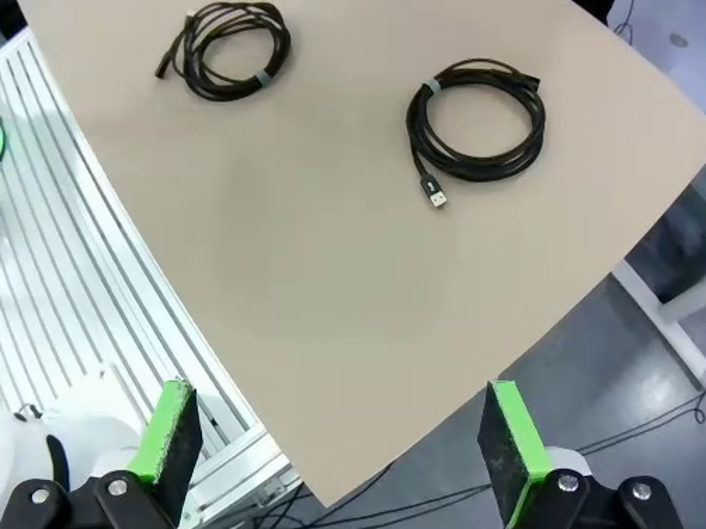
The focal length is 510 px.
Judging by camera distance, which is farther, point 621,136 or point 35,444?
point 621,136

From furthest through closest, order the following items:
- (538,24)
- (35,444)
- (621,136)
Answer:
(538,24) > (621,136) > (35,444)

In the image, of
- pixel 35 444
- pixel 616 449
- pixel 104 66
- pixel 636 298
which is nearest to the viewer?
pixel 35 444

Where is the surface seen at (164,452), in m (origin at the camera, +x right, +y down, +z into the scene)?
(-0.046, 0.046, 0.114)

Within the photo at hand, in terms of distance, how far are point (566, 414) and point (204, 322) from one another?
1102 millimetres

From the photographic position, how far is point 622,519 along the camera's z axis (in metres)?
0.092

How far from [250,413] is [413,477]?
2.629 feet

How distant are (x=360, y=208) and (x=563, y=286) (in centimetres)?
20.5

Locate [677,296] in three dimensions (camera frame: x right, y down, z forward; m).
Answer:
(0.900, 0.085, 1.217)

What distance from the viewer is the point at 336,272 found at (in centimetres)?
46.8

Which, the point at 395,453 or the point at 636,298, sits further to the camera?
the point at 636,298

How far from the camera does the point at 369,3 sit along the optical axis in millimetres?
583

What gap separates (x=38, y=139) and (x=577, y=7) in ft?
2.855

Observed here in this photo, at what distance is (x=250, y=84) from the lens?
0.539m

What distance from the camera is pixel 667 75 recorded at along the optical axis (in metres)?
1.591

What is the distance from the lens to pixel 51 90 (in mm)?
799

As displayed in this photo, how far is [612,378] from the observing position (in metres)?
1.252

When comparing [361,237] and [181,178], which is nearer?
[361,237]

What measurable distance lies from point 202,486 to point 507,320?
0.394 meters

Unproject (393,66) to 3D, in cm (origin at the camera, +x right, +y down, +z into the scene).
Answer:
(4.7, -22.1, 54.3)

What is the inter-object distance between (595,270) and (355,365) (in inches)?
9.45

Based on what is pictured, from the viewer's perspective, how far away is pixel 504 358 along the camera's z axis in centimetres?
42.6

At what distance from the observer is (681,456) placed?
1.138 meters
